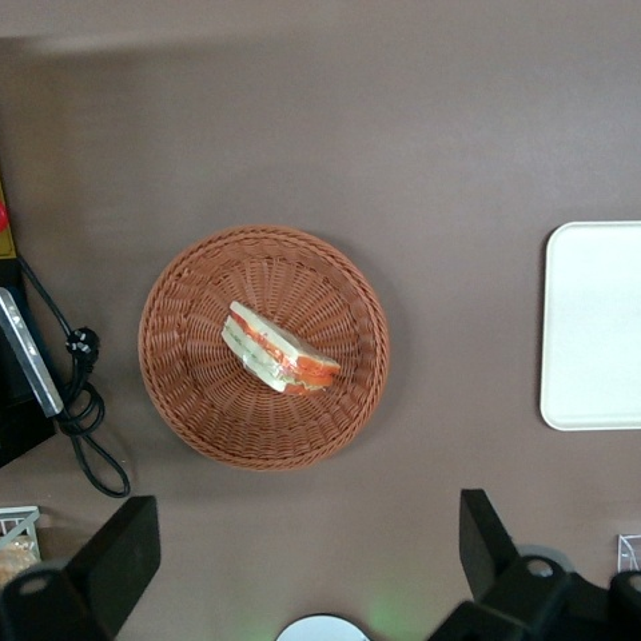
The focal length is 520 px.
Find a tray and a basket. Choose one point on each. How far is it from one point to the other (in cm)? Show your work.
Tray: pixel (601, 387), depth ≈ 66.8 cm
Basket: pixel (188, 402), depth ≈ 63.6 cm
Difference across the image ≈ 52.2 cm
Depth difference = 66.8 - 63.6 = 3.2 cm
Distance = √(difference across the image² + depth difference²) = √(52.2² + 3.2²) = 52.3 cm
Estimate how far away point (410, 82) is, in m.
0.603
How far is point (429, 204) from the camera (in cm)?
62.7
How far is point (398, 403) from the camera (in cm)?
67.2
